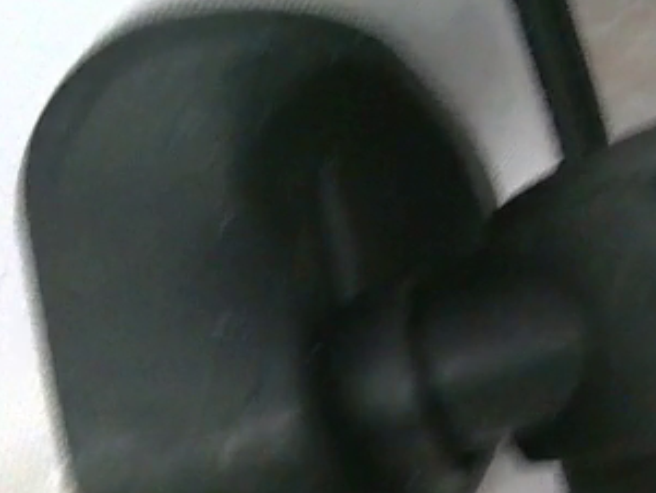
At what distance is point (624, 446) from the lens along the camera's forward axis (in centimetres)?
8.0

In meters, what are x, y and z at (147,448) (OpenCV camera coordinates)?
(-0.017, 0.019, 0.081)

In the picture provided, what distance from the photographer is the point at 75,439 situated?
0.274 ft

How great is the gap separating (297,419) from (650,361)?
34mm

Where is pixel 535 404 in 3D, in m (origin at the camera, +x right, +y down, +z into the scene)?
(0.020, 0.015, 0.081)

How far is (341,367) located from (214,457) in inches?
0.57

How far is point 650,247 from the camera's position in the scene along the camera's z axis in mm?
80

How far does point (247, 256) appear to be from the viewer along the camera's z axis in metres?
0.08

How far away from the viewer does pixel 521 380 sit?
0.264ft

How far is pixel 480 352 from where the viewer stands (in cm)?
8.1

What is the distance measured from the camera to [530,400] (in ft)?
0.27

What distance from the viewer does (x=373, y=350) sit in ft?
0.27

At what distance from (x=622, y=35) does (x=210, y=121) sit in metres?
0.26

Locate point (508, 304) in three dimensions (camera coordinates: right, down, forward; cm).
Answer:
(1.8, 0.6, 8.2)

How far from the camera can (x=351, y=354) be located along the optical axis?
0.271 feet

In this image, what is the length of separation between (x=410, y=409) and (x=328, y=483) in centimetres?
1.0
